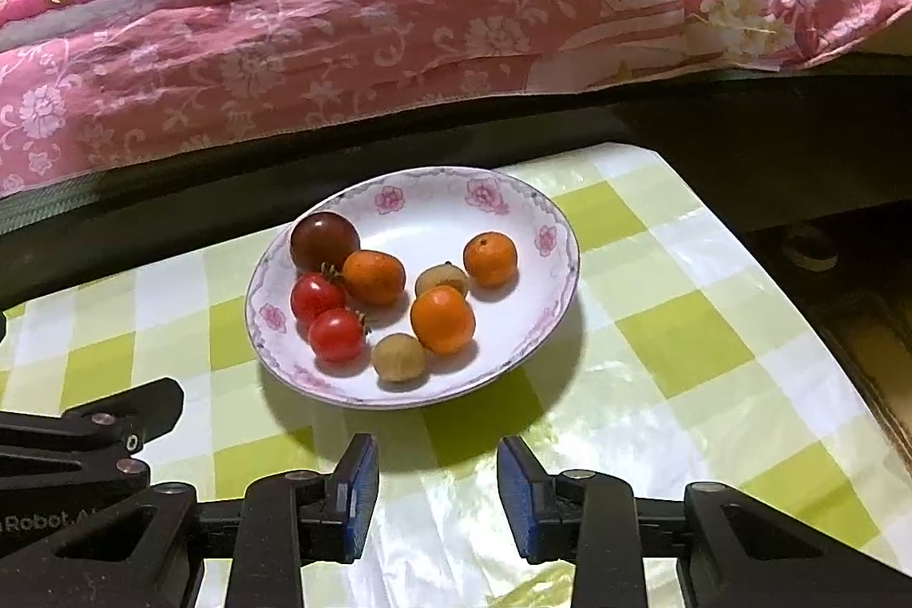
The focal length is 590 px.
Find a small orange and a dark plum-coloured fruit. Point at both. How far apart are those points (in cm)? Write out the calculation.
Small orange: pixel (491, 258), depth ≈ 32.3 cm
Dark plum-coloured fruit: pixel (323, 241), depth ≈ 33.4 cm
Offset across the image ≈ 9.6 cm
Depth offset = 33.4 - 32.3 = 1.1 cm
Straight-line distance = sqrt(offset across the image^2 + depth offset^2) = sqrt(9.6^2 + 1.1^2) = 9.7 cm
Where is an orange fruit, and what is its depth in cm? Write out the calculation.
Location: (374, 278)
Opposite edges: (344, 262), (401, 291)
Apparent span = sqrt((401 - 344)^2 + (291 - 262)^2) = 64 px
True span ≈ 3.5 cm
Depth = focal length * true span / apparent span = 590 * 3.5 / 64 = 32.3 cm
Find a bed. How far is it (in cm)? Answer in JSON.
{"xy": [438, 22], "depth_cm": 36.3}
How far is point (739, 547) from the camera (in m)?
0.068
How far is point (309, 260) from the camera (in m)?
0.337
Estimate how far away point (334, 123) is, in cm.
38.9
